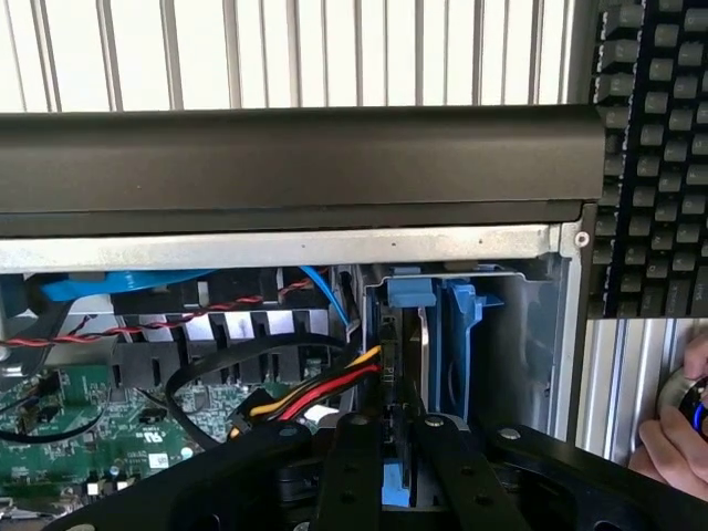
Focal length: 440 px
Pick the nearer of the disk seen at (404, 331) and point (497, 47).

the disk seen at (404, 331)

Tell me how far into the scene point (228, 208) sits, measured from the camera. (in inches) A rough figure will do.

around 5 in

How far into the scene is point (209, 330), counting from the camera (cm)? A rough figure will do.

around 22 cm

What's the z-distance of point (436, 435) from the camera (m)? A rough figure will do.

around 0.10 m

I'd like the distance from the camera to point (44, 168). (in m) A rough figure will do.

around 0.13 m

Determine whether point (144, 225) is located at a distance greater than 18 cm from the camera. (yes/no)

no

